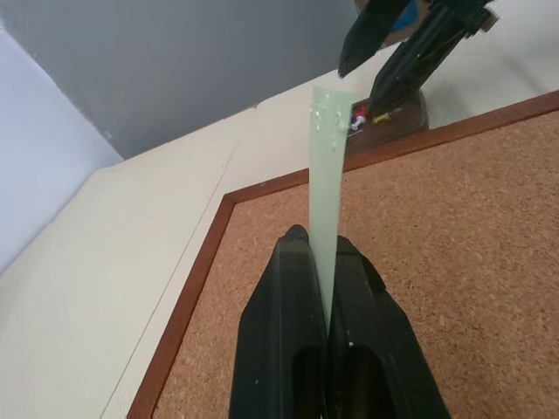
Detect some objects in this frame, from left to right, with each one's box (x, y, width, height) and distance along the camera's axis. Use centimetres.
- cork board: [155, 113, 404, 305]; 16.9 cm
- colorful push pin: [371, 113, 20, 12]; 28.3 cm

